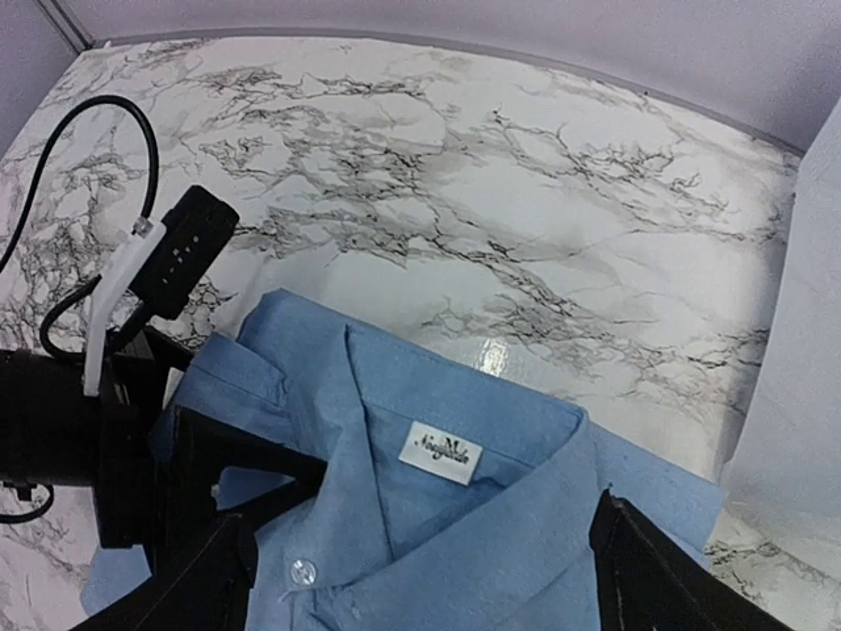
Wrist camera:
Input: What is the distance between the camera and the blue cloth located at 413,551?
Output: 17 centimetres
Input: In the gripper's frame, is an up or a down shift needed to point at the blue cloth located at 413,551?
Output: Down
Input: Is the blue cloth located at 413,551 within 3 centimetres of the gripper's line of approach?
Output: Nope
